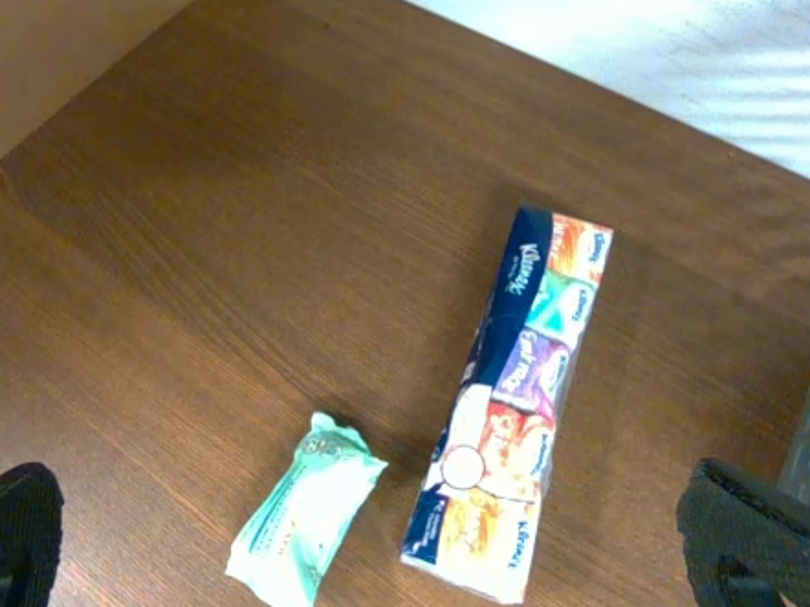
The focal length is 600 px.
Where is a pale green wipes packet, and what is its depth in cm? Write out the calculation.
Position in the image: (288, 540)
Opposite edges: (270, 495), (343, 536)
Apparent size = √((343 - 270)² + (536 - 495)²) = 84 px
True size ≈ 5.6 cm
Depth = focal length × true size / apparent size = 600 × 5.6 / 84 = 40.0 cm
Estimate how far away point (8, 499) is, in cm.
7.7
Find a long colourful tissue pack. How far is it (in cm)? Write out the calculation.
Position in the image: (471, 534)
Opposite edges: (459, 390), (559, 415)
Apparent size = √((559 - 459)² + (415 - 390)²) = 103 px
True size ≈ 6.5 cm
Depth = focal length × true size / apparent size = 600 × 6.5 / 103 = 37.9 cm
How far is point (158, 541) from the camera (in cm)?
40.3
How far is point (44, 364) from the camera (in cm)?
46.6
